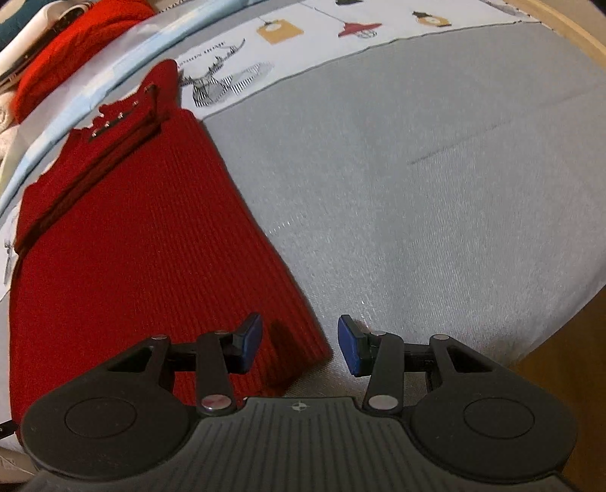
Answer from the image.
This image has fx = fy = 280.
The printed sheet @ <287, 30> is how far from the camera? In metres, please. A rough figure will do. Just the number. 0.37
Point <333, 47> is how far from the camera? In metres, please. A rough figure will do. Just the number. 0.31
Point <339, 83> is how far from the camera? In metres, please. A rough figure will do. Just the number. 0.28
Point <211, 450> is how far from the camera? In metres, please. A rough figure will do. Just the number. 0.04
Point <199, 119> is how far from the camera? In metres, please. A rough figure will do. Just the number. 0.32
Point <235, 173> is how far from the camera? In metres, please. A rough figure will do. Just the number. 0.26
